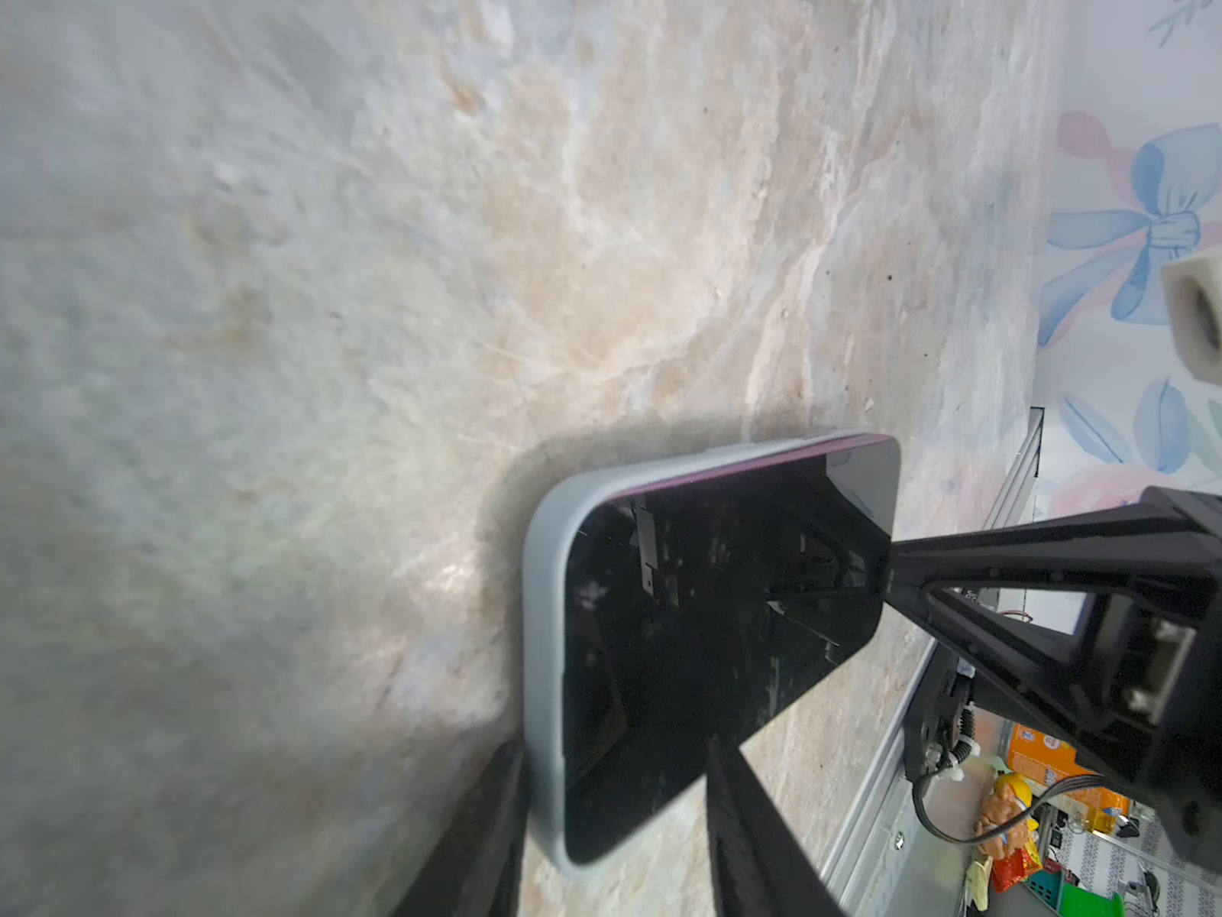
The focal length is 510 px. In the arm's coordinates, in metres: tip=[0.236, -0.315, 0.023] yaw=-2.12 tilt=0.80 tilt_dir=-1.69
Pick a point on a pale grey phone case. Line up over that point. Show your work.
Pale grey phone case: pixel (542, 635)
Spot straight below the gripper: (600, 757)
Gap right in the picture ≈ -0.010 m
Gap up in the picture ≈ 0.026 m
Picture right, in the arm's axes = (cos(yaw), sin(yaw)) = (cos(-2.12), sin(-2.12)) = (-0.522, -0.853)
Picture up, in the arm's axes = (-sin(yaw), cos(yaw)) = (0.853, -0.522)
Move = gap right × picture right + gap up × picture up = -0.010 × (-0.522, -0.853) + 0.026 × (0.853, -0.522) = (0.027, -0.005) m
Goal = tip + move = (0.236, -0.315) + (0.027, -0.005) = (0.263, -0.320) m
Distance to move = √(0.027² + (-0.005)²) = 0.027 m
Lined up before moving (within 0.02 m)? 0.027 ≥ 0.02, so no
